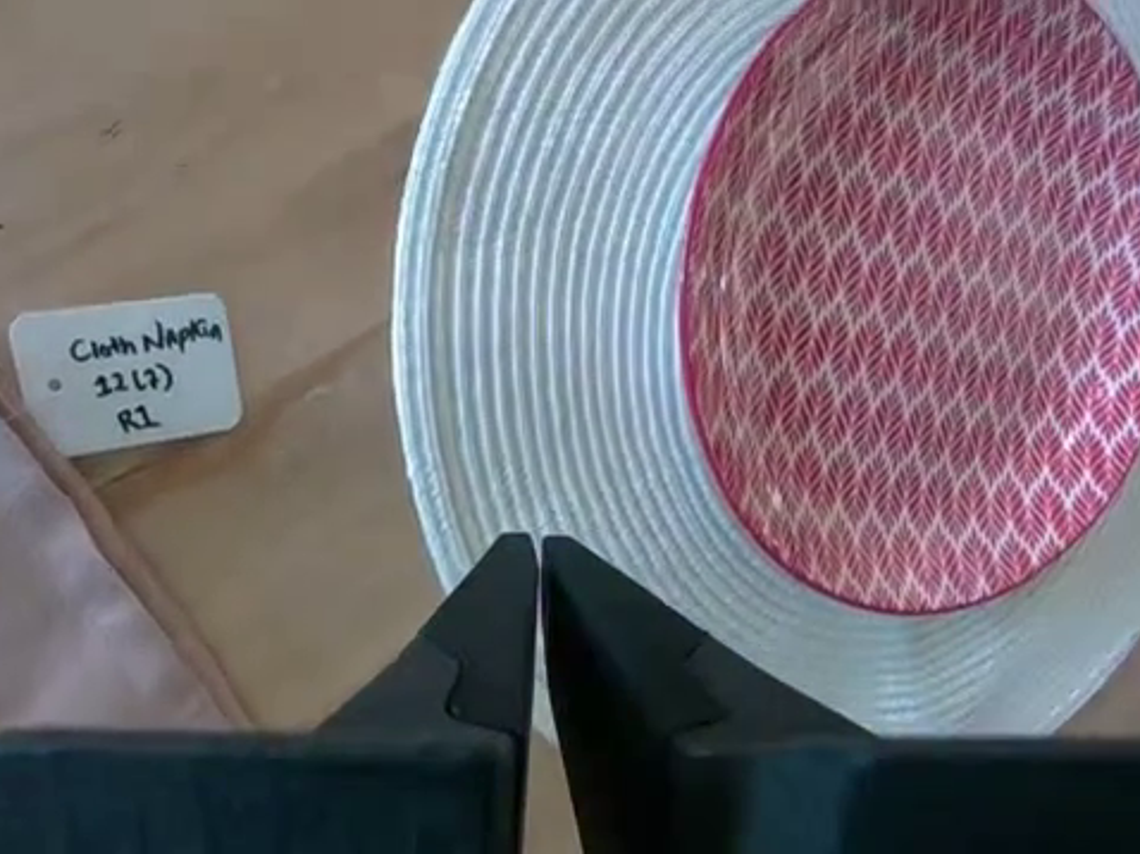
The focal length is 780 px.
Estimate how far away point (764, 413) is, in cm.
24.8
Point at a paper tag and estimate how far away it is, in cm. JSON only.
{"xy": [125, 363], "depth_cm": 19.5}
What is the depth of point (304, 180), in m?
0.20
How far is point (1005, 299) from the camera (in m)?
0.28
